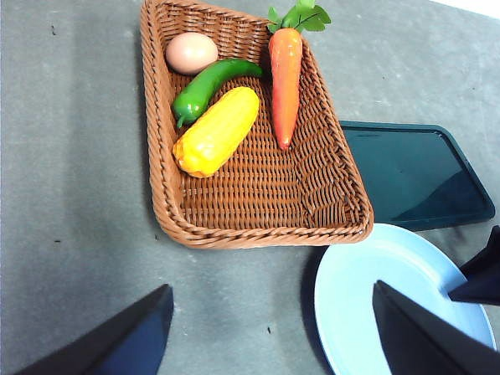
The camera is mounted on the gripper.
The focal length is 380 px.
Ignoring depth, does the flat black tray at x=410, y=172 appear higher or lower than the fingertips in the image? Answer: higher
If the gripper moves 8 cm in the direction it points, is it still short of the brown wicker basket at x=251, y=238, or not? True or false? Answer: true
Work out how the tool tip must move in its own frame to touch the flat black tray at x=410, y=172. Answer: 18.1 cm right, 7.0 cm down and 38.6 cm forward
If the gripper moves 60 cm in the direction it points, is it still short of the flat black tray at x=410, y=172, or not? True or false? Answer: false
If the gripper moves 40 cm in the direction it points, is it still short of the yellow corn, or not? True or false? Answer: false
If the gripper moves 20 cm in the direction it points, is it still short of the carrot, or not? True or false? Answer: true
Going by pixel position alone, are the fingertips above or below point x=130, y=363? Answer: above
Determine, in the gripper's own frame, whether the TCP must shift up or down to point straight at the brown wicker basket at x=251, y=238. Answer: down
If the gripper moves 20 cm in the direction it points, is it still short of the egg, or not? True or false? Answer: true
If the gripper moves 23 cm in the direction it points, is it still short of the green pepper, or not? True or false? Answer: true
